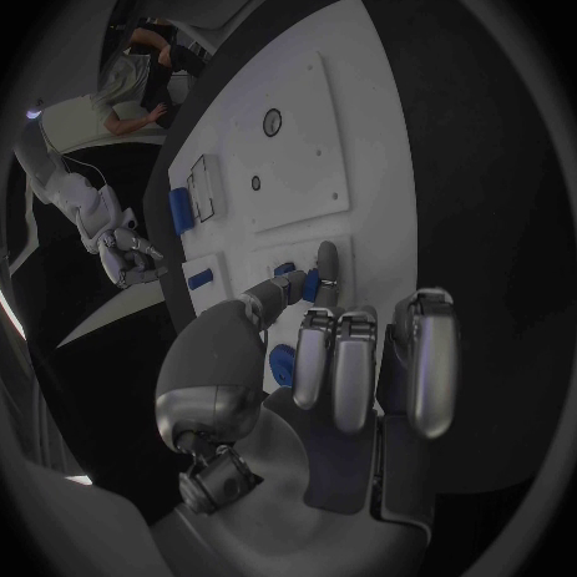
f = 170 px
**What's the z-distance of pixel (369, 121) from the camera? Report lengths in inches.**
3.7 inches from the camera.

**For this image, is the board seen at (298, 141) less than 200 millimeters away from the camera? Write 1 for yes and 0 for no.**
1

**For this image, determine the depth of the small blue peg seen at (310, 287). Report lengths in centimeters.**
The small blue peg seen at (310, 287) sits about 13.0 centimeters away.

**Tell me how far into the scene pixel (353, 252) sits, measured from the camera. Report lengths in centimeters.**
I'd estimate 13.2 centimeters.

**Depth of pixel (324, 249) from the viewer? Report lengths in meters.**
Somewhere near 0.126 meters.

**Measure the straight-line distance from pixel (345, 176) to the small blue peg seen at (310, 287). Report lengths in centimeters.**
They're about 7.3 centimeters apart.

